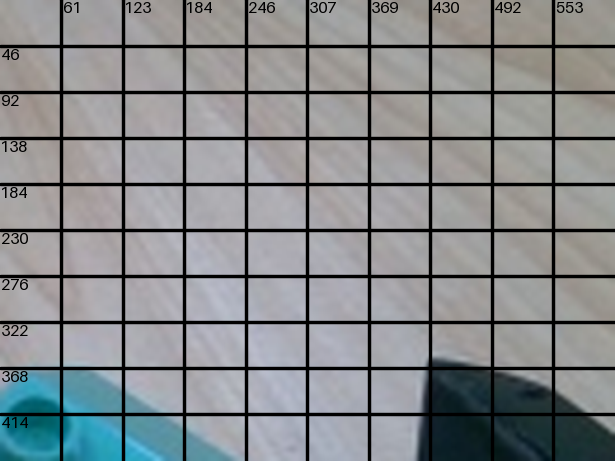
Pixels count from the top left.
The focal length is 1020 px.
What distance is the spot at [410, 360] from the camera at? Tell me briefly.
Close to 172 mm.
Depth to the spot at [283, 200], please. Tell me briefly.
191 mm from the camera.
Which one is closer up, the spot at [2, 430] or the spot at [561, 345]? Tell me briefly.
The spot at [2, 430], by the look of it.
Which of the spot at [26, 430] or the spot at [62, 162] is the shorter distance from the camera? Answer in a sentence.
I'd say the spot at [26, 430].
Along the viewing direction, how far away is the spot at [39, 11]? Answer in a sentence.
The spot at [39, 11] sits about 213 mm away.
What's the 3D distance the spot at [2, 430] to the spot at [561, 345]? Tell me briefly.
About 107 mm.
